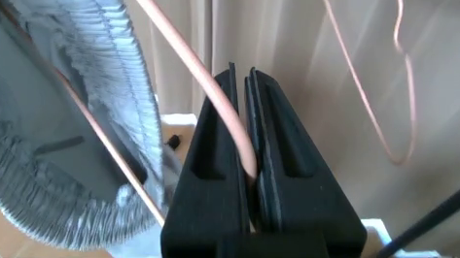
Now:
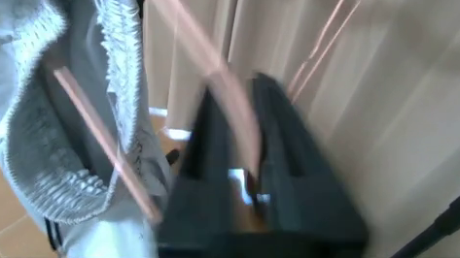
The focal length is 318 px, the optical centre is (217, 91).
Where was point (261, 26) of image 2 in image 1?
out of view
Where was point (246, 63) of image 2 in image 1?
[234, 36]
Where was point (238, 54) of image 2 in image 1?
[224, 28]
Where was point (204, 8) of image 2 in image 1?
out of view
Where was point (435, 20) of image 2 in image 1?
out of view
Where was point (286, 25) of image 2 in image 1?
out of view
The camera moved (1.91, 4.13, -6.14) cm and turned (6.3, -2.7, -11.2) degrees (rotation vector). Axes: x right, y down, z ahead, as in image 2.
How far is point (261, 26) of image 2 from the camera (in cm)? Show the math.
In image 1: out of view, so can't triangulate
Depth ≈ 80.4 cm
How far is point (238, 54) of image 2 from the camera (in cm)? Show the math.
In image 1: (224, 28)
Lens distortion: small
Corrected for the turn = (224, 28) rotated by (-6.3, 2.7, 11.2) degrees = (247, 67)
Disparity in y = 67 - 54 = 13 px
Pixels from centre = 67 - 91 = -24 px
Depth = (focal length * move down - pixels from centre * move ahead) / disparity = (318 * 4.13 - (-24) * (-6.14)) / 13 = (1313.34 - 147.36) / 13 = 1165.98 / 13 = 89.7 cm
